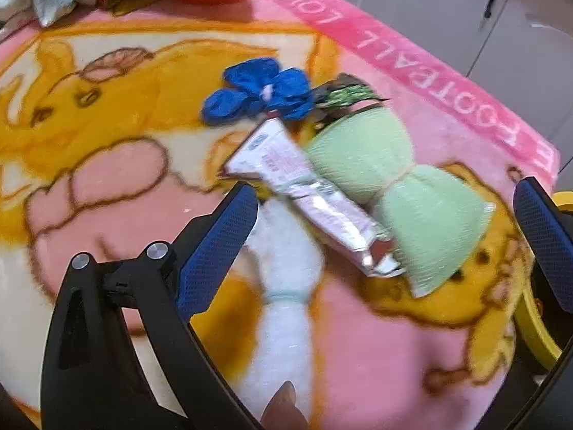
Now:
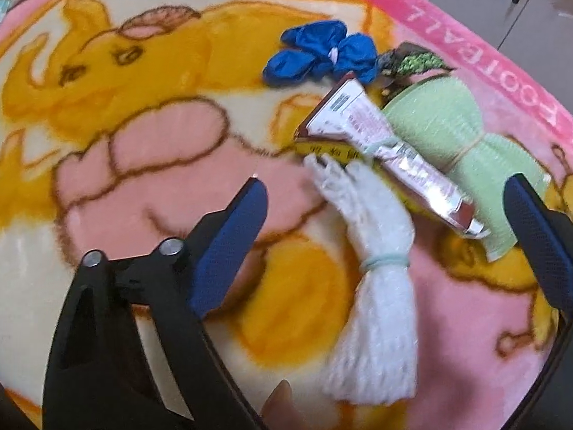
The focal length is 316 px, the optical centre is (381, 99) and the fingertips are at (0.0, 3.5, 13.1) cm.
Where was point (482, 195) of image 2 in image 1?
[404, 230]
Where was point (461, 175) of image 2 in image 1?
[383, 210]
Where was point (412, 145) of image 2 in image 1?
[331, 181]
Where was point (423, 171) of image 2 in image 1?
[336, 208]
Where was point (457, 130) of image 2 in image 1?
[378, 165]
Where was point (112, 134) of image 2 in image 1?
[72, 172]
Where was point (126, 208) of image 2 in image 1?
[83, 236]
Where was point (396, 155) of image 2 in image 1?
[309, 193]
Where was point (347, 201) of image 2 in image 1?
[257, 237]
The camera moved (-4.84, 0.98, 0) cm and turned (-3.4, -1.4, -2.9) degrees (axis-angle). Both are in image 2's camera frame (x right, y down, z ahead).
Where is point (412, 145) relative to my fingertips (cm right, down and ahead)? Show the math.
Same point in image 1: (331, 181)
Lens distortion: small
Without the rotation = (331, 181) rotated by (3.4, 1.4, 2.9) degrees = (336, 159)
Parallax in x = 336 - 412 = -76 px
Pixels from centre = 336 - 381 = -45 px
Depth = (focal length · move right - pixels from centre · move ahead) / parallax = (316 · (-4.84) - (-45) · 0) / (-76) = (-1529.44 - 0) / (-76) = -1529.44 / (-76) = 20.1 cm
Right of the camera = (x - centre x) · depth / focal length = (412 - 381) · 20.1 / 316 = 2.0 cm
Down from the camera = (y - centre y) · depth / focal length = (145 - 99) · 20.1 / 316 = 2.9 cm
Offset = (right, down, depth) - fingertips = (2.0, 2.9, 20.1) - (0.0, 3.5, 13.1) = (2.0, -0.6, 7.0) cm
Would the fingertips close on that exact spot? no
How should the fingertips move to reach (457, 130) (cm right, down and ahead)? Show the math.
Same point in image 1: (378, 165)
Lens distortion: small
Without the rotation = (378, 165) rotated by (3.4, 1.4, 2.9) degrees = (383, 146)
Parallax in x = 383 - 457 = -74 px
Pixels from centre = 383 - 381 = 2 px
Depth = (focal length · move right - pixels from centre · move ahead) / parallax = (316 · (-4.84) - 2 · 0) / (-74) = (-1529.44 - 0) / (-74) = -1529.44 / (-74) = 20.7 cm
Right of the camera = (x - centre x) · depth / focal length = (457 - 381) · 20.7 / 316 = 5.0 cm
Down from the camera = (y - centre y) · depth / focal length = (130 - 99) · 20.7 / 316 = 2.0 cm
Offset = (right, down, depth) - fingertips = (5.0, 2.0, 20.7) - (0.0, 3.5, 13.1) = (5.0, -1.5, 7.6) cm
Would the fingertips close on that exact spot? no
